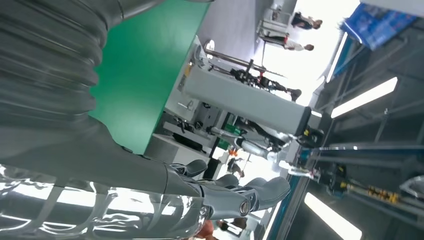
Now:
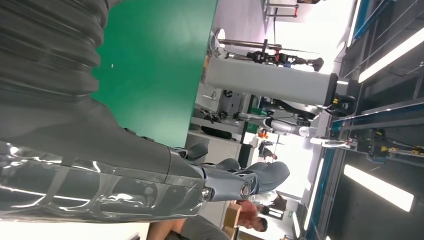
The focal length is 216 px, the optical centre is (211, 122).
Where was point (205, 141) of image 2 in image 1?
[174, 148]
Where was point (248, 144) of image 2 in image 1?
[217, 159]
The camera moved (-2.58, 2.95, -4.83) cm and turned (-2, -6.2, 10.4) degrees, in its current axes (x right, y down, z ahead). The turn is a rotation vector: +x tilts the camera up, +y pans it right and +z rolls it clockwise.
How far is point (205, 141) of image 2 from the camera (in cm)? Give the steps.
In image 1: (174, 148)
Lens distortion: small
Without the rotation = (174, 148) rotated by (2, 6.2, -10.4) degrees = (202, 144)
Parallax in x = 202 - 205 = -3 px, too small to triangulate
Depth: about 198.5 cm
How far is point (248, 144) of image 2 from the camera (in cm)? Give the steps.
In image 1: (217, 159)
Lens distortion: small
Without the rotation = (217, 159) rotated by (2, 6.2, -10.4) degrees = (246, 148)
Parallax in y = 148 - 144 = 4 px, too small to triangulate
Depth: about 193.1 cm
